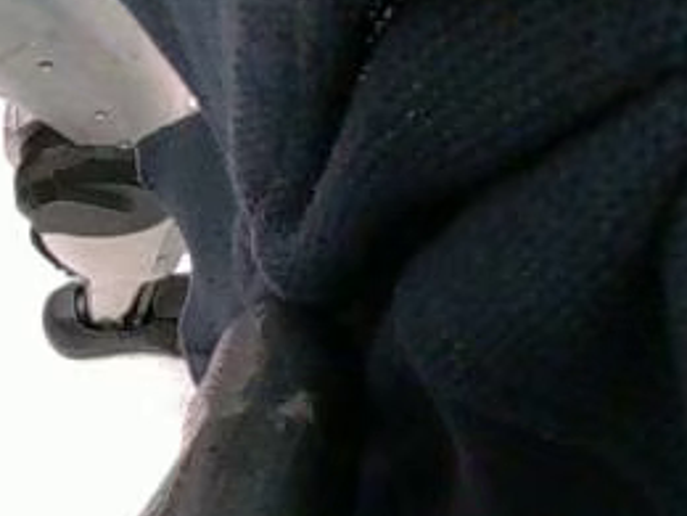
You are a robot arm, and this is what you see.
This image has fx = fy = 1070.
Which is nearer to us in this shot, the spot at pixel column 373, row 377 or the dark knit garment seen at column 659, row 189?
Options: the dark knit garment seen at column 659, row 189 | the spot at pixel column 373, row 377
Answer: the dark knit garment seen at column 659, row 189
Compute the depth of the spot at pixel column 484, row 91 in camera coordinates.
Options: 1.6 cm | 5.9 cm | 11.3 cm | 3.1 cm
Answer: 5.9 cm
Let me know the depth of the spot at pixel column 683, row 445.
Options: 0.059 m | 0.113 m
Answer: 0.059 m
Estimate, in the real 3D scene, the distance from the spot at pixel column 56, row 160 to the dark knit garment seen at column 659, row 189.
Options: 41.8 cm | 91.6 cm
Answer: 41.8 cm
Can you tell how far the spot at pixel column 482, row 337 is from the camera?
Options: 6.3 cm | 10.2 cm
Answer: 6.3 cm
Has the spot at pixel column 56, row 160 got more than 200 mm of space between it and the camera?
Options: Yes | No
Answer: Yes
